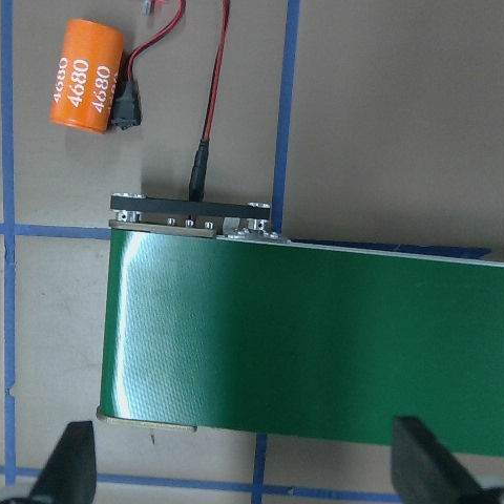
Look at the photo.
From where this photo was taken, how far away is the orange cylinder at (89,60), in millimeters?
375 millimeters
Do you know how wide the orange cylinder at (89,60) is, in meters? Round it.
0.05 meters
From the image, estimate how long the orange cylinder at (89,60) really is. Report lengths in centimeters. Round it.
8 centimeters
